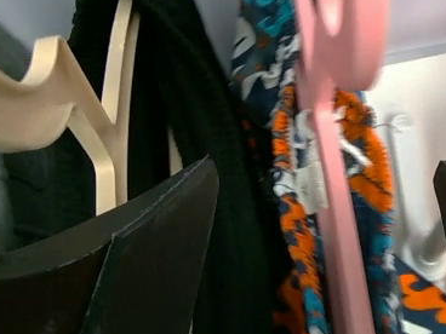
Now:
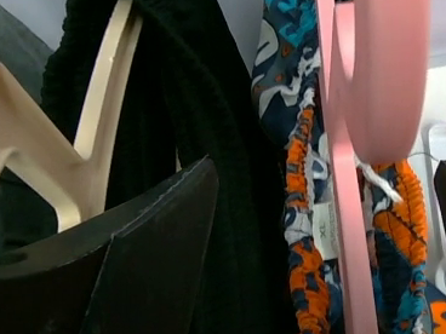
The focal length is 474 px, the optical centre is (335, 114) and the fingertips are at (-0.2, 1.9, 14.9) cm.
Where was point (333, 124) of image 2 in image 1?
[316, 88]
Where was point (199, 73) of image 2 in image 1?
[193, 58]
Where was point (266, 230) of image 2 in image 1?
[257, 187]
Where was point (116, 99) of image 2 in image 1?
[127, 81]
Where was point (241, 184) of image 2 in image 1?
[232, 155]
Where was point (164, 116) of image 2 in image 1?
[159, 101]
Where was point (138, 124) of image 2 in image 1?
[136, 106]
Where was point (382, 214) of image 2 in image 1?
[355, 178]
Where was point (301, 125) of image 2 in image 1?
[284, 100]
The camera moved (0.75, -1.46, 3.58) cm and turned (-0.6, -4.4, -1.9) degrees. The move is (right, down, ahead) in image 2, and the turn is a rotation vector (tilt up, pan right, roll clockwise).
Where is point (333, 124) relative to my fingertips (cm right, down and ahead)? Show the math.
Same point in image 1: (316, 88)
Lens distortion: small
Without the rotation = (316, 88) rotated by (0.6, 4.4, 1.9) degrees = (353, 83)
Shift in y = 83 - 124 = -41 px
Pixels from centre = 83 - 114 = -31 px
Depth = (focal length * move down - pixels from centre * move ahead) / shift = (474 * (-1.46) - (-31) * 3.58) / (-41) = (-692.04 - (-110.98)) / (-41) = -581.06 / (-41) = 14.2 cm
Right of the camera = (x - centre x) * depth / focal length = (333 - 335) * 14.2 / 474 = -0.1 cm
Down from the camera = (y - centre y) * depth / focal length = (124 - 114) * 14.2 / 474 = 0.3 cm
Offset = (right, down, depth) - fingertips = (-0.1, 0.3, 14.2) - (-0.2, 1.9, 14.9) = (0.1, -1.6, -0.7) cm
Between the fingers? maybe
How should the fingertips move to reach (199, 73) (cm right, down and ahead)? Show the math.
Same point in image 1: (193, 58)
Lens distortion: small
Without the rotation = (193, 58) rotated by (0.6, 4.4, 1.9) degrees = (234, 50)
Shift in x = 234 - 199 = 35 px
Pixels from centre = 234 - 335 = -101 px
Depth = (focal length * move right - pixels from centre * move ahead) / shift = (474 * 0.75 - (-101) * 3.58) / 35 = (355.5 - (-361.58)) / 35 = 717.08 / 35 = 20.5 cm
Right of the camera = (x - centre x) * depth / focal length = (199 - 335) * 20.5 / 474 = -5.9 cm
Down from the camera = (y - centre y) * depth / focal length = (73 - 114) * 20.5 / 474 = -1.8 cm
Offset = (right, down, depth) - fingertips = (-5.9, -1.8, 20.5) - (-0.2, 1.9, 14.9) = (-5.7, -3.7, 5.6) cm
Between the fingers? no
